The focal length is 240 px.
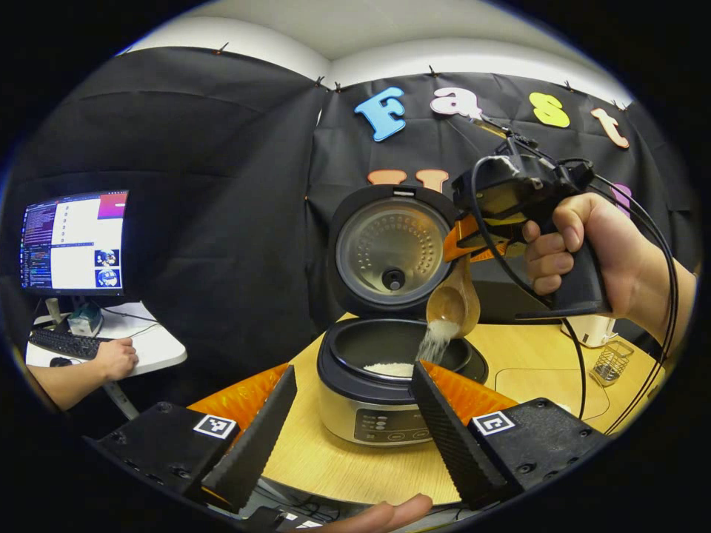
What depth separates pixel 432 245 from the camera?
0.357 m

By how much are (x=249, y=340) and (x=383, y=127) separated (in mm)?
1122

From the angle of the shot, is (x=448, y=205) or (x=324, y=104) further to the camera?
(x=324, y=104)

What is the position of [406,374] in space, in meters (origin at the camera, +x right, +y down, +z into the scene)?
(0.085, 0.204, 0.348)

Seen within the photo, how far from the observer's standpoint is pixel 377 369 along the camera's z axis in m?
0.368

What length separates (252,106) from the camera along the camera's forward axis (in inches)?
26.00

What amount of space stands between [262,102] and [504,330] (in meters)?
1.335

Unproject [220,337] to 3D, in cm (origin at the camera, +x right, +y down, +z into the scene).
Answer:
(-49.7, 29.4, 72.7)

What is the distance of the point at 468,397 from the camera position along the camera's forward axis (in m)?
0.088

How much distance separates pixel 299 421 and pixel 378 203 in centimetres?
38.8

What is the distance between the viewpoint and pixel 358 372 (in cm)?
21.9

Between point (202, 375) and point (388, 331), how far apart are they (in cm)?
78.0

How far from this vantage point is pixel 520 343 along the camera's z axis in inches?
20.45

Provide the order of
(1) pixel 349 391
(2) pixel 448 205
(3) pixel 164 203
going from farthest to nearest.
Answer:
(3) pixel 164 203, (2) pixel 448 205, (1) pixel 349 391

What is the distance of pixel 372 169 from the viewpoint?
86.8 centimetres

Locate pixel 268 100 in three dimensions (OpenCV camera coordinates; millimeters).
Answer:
(-366, -796, 701)

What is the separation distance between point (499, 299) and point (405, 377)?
2.201ft

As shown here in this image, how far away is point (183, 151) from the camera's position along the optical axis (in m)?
0.529

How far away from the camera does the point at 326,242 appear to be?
3.045 ft

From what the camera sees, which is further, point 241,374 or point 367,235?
point 241,374

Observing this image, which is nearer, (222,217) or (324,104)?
(222,217)

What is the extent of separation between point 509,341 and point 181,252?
1077mm

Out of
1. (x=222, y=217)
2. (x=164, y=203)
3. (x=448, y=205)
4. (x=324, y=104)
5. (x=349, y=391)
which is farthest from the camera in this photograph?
(x=324, y=104)
